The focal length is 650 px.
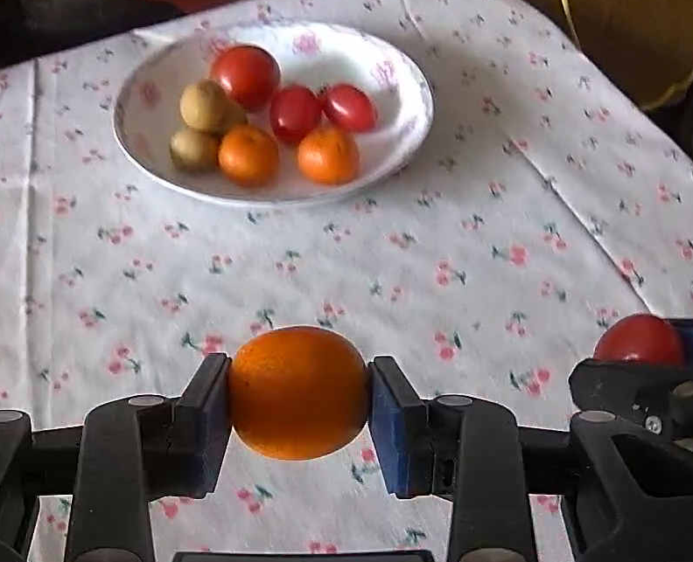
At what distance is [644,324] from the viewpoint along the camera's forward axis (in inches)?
6.83

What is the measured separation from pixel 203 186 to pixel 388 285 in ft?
0.364

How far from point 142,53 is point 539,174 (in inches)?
11.47

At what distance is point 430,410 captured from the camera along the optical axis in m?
0.113

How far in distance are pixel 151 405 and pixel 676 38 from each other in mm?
728

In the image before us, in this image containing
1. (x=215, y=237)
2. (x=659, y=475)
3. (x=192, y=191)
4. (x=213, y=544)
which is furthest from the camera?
(x=215, y=237)

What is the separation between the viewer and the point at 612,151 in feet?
1.278

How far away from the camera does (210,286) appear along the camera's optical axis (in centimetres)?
31.1

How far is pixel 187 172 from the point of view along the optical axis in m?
0.344

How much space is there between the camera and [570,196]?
360 millimetres

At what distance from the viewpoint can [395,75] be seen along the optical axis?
0.390m

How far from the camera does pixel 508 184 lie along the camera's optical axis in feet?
1.200

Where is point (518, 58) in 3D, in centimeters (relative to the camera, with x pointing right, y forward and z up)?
(12.9, 45.4, 16.3)

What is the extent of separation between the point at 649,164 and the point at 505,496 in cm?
36.3

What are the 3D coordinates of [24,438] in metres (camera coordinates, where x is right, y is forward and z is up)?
(-0.048, 0.089, -0.025)

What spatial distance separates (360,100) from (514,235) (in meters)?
0.116

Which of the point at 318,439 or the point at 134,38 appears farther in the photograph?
the point at 134,38

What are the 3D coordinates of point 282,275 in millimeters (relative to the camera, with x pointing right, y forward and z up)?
(-31, 318, 2)

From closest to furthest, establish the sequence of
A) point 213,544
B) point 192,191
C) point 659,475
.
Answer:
point 659,475, point 213,544, point 192,191

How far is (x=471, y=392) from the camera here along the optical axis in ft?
0.911

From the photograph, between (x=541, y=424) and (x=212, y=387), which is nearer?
(x=212, y=387)

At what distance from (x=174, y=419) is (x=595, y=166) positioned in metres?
0.339

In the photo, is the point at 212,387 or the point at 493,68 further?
the point at 493,68
